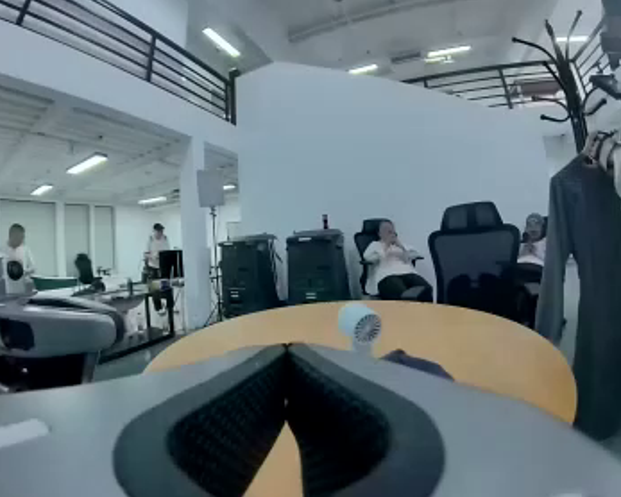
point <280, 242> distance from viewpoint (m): 3.04
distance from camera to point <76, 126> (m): 2.06
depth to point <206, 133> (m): 2.75
